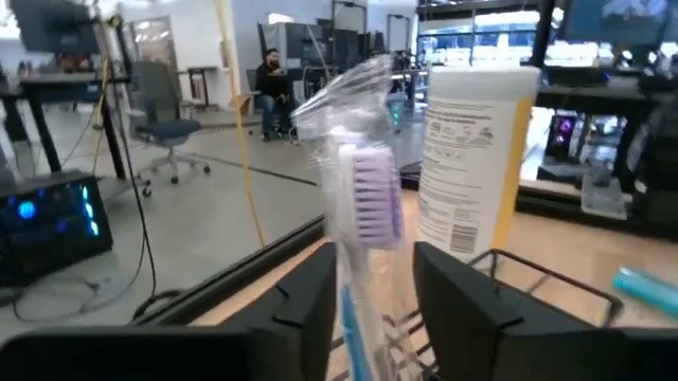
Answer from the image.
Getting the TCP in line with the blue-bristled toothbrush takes 0.2 cm to the left and 1.0 cm up.
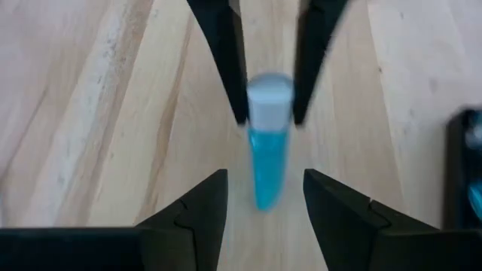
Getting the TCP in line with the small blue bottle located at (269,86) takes 0.2 cm to the right and 3.8 cm up.
